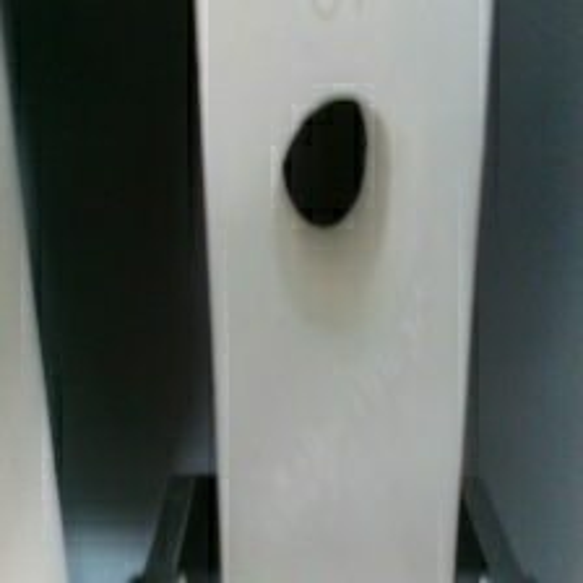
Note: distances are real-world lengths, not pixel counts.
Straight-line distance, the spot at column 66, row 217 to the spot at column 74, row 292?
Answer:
1.1 cm
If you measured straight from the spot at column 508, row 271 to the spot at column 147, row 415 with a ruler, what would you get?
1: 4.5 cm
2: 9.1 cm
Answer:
2: 9.1 cm
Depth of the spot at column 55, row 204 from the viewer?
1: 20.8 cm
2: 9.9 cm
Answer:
2: 9.9 cm
